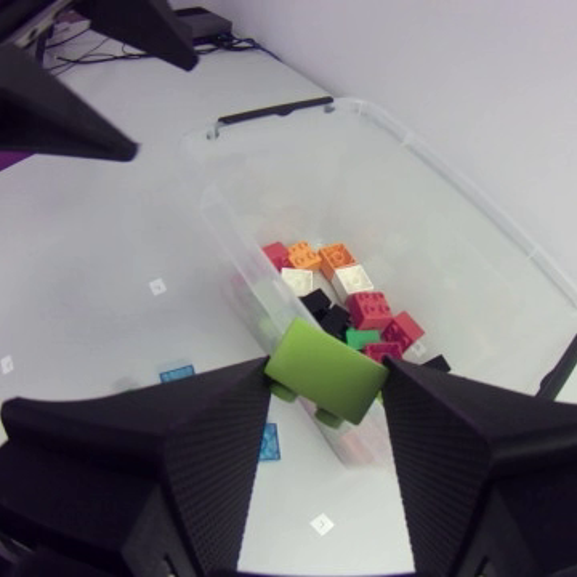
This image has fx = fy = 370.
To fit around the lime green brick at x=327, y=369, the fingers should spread 1.9 centimeters.
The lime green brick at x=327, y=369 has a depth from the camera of 9.9 centimeters.
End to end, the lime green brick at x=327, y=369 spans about 3.2 centimeters.
